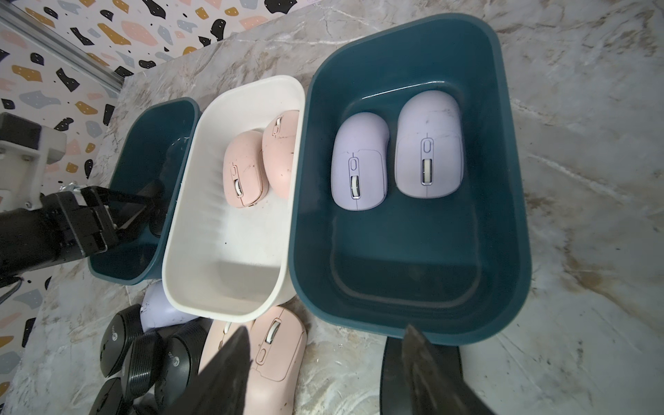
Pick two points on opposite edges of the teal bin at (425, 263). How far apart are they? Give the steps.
True size ~ 16.2 cm
Edge pixels: (294, 197), (519, 171)
Size in the image = sqrt((519 - 294)**2 + (197 - 171)**2) = 226 px
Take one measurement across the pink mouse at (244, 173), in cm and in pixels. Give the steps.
True size ~ 9.1 cm
Edge pixels: (239, 134), (248, 205)
Size in the image = sqrt((248 - 239)**2 + (205 - 134)**2) = 72 px
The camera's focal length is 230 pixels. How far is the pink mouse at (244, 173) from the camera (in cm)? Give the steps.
Distance = focal length * true size / size in the image = 230 * 9.1 / 72 = 29.1 cm
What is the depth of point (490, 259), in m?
0.182
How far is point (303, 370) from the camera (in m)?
0.232
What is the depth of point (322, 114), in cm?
25.1
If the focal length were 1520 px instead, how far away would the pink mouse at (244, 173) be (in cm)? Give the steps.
Distance = focal length * true size / size in the image = 1520 * 9.1 / 72 = 192.1 cm
